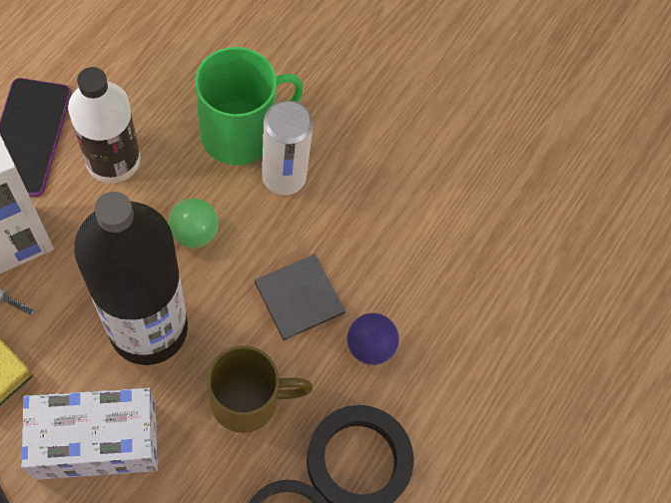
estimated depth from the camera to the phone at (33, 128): 114.0 centimeters
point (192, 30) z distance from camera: 122.2 centimeters
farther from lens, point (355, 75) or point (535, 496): point (355, 75)
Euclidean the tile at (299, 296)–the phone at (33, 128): 38.0 centimeters
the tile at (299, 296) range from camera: 108.6 centimeters
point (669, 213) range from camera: 117.8 centimeters
